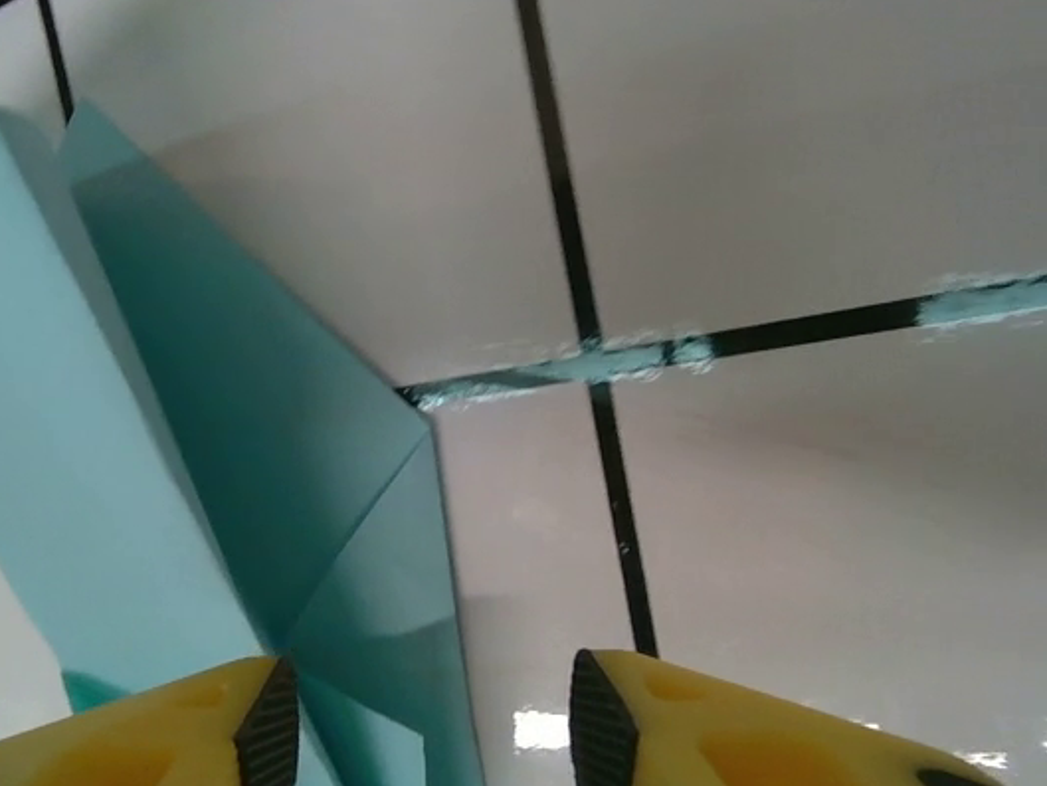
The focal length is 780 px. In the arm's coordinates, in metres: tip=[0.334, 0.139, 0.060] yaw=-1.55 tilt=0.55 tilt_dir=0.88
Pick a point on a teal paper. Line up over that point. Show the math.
Teal paper: pixel (252, 478)
Where the gripper would land: (548, 571)
Gap right in the picture ≈ -0.061 m
Gap up in the picture ≈ 0.012 m
Picture right, in the arm's axes = (cos(yaw), sin(yaw)) = (cos(-1.55), sin(-1.55)) = (0.021, -1.000)
Picture up, in the arm's axes = (-sin(yaw), cos(yaw)) = (1.000, 0.021)
Move = gap right × picture right + gap up × picture up = -0.061 × (0.021, -1.000) + 0.012 × (1.000, 0.021) = (0.011, 0.061) m
Target = tip + move = (0.334, 0.139) + (0.011, 0.061) = (0.345, 0.200) m
Distance to move = √(0.011² + 0.061²) = 0.062 m
Lined up before moving (within 0.02 m)? 0.062 ≥ 0.02, so no
